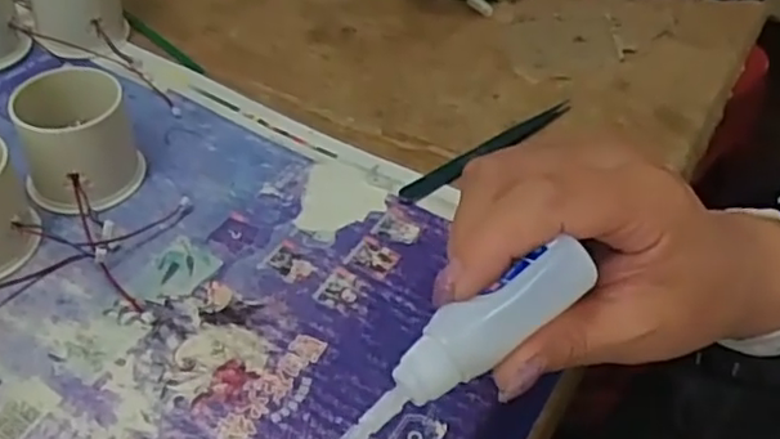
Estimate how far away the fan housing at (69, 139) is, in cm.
36.8
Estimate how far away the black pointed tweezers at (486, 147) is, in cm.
41.3
